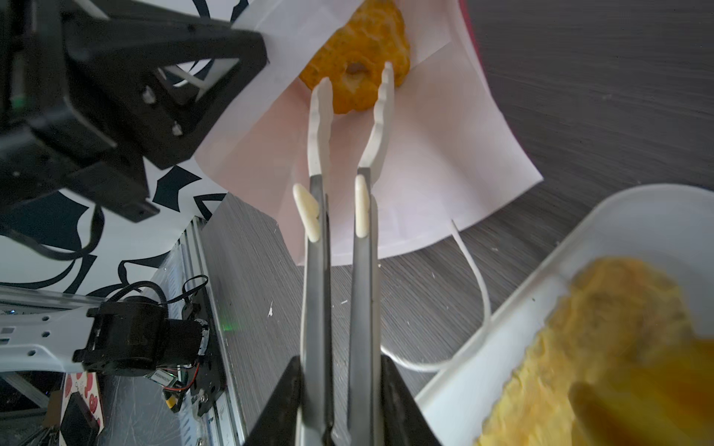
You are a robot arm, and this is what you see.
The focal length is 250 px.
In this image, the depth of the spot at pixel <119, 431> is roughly 48.8 cm.
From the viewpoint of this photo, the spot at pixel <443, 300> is 22.9 cm away.
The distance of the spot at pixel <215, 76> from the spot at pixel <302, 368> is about 14.6 cm.
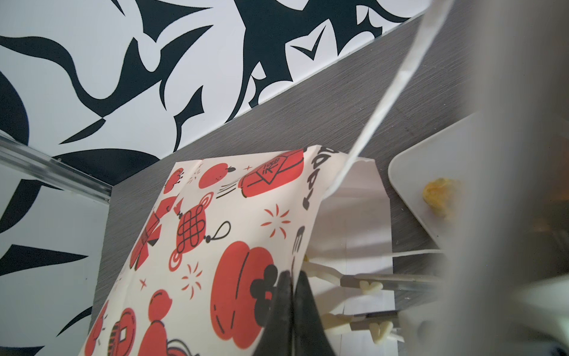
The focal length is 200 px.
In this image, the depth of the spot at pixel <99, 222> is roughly 49.4 cm.
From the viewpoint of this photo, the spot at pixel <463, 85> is 31.8 cm away.
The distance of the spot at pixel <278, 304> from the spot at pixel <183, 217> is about 15.2 cm.
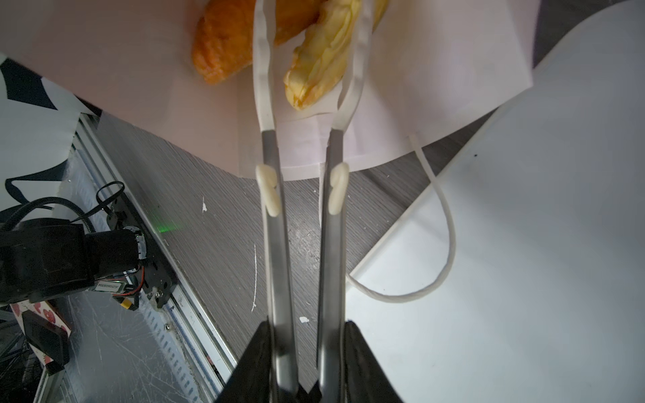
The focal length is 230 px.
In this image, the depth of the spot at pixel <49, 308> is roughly 51.8 cm.
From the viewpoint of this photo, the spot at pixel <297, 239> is 24.6 cm away.
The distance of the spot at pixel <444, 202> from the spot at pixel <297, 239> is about 14.2 cm.
